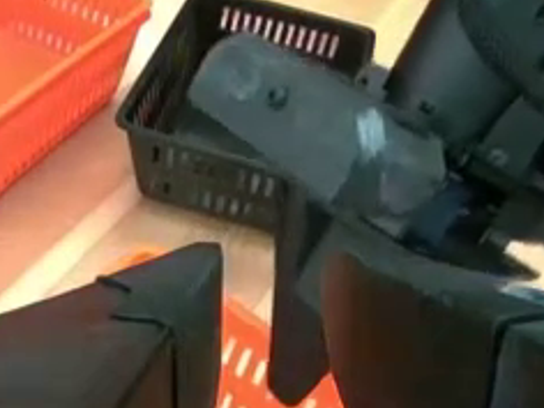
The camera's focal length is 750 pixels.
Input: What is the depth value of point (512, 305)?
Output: Its depth is about 2.7 in.
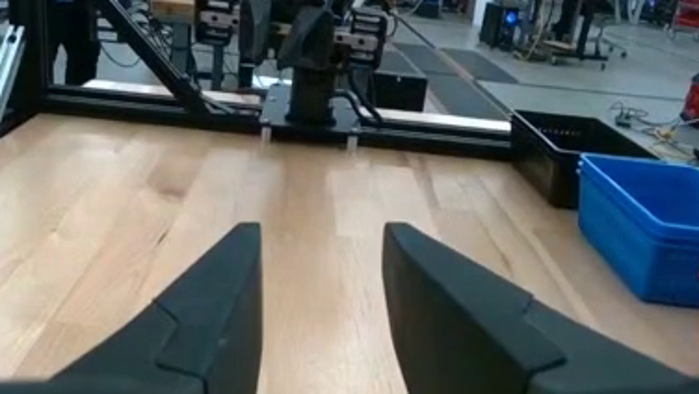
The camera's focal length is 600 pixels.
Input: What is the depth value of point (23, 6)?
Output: Its depth is about 26.9 in.
